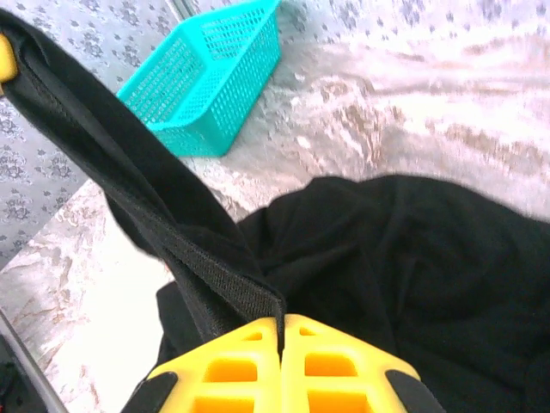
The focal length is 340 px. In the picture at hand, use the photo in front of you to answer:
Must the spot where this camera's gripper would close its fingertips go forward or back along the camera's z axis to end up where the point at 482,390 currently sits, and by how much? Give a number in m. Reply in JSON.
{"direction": "forward", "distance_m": 0.135}

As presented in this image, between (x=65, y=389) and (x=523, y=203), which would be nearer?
(x=523, y=203)

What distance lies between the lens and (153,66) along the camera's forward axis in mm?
667

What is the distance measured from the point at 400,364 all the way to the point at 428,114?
44.2cm

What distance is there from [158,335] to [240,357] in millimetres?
372

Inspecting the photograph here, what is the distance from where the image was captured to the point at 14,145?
2.086 feet

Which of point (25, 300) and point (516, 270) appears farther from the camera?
point (25, 300)

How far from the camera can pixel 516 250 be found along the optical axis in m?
0.289

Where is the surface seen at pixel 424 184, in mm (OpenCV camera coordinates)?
(160, -24, 361)

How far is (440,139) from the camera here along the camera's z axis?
1.344 ft

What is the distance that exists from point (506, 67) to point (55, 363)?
2.322 feet

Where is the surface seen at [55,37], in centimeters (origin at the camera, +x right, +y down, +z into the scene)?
(-42.8, -32.8, 64.4)

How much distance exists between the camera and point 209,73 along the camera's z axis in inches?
29.80

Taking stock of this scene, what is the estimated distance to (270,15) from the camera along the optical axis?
22.72 inches

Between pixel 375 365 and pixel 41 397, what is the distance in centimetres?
50.6

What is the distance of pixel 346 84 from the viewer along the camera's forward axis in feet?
1.794

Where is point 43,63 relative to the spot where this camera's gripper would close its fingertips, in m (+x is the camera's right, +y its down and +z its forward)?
(-0.091, -0.091, 0.035)

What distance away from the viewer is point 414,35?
556mm

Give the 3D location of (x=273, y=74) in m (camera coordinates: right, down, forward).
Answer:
(-0.005, -0.259, 0.655)

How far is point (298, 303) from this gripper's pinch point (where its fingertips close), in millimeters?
221

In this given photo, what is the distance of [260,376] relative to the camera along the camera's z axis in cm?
6.3

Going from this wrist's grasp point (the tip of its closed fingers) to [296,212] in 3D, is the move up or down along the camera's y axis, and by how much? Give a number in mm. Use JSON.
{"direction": "up", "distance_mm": 30}

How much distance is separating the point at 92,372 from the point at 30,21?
2.045 feet

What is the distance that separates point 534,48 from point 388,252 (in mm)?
372

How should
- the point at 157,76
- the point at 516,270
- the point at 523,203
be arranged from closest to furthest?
the point at 516,270 → the point at 523,203 → the point at 157,76

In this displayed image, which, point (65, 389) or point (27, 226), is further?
point (27, 226)

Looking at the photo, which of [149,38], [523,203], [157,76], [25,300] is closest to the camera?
[523,203]
